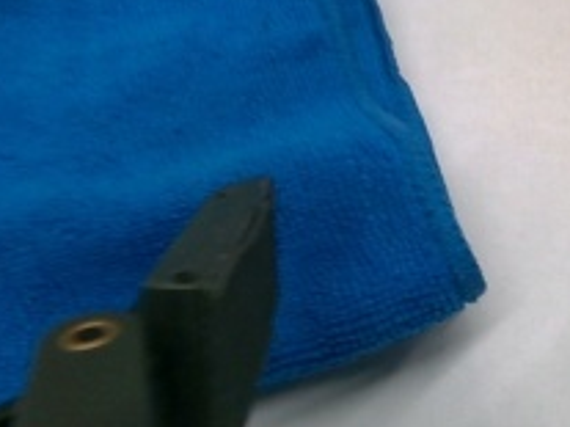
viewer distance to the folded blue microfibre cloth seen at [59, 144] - 15.8 centimeters
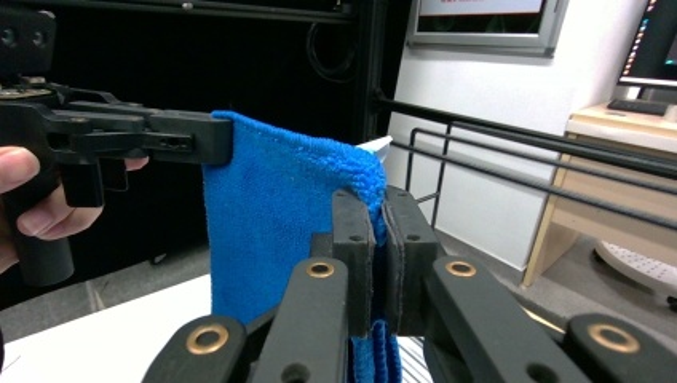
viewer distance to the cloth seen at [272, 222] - 16.7 centimeters
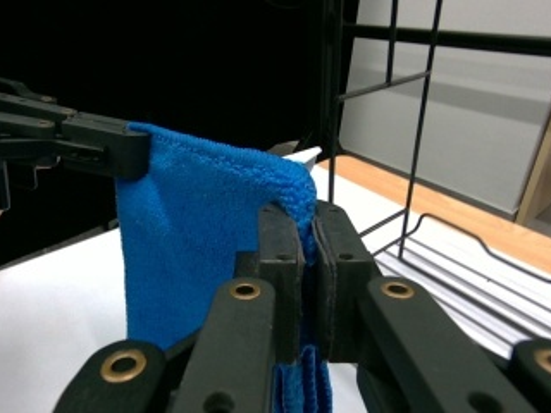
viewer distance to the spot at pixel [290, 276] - 7.9 centimeters
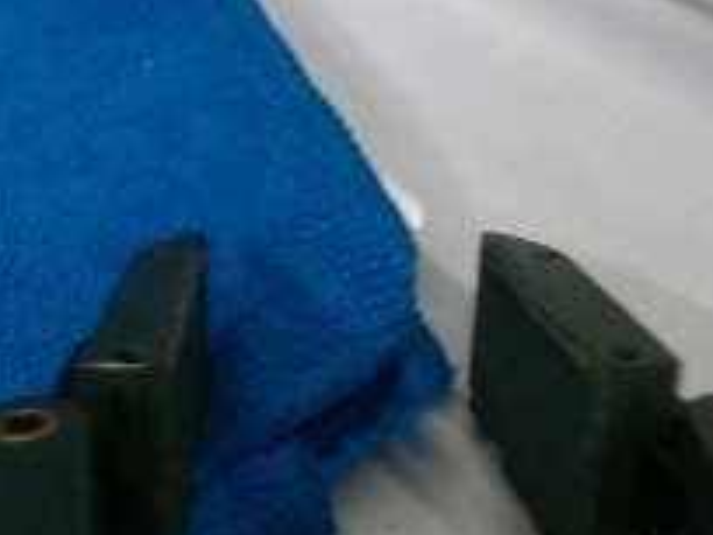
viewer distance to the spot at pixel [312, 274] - 9.3 centimeters
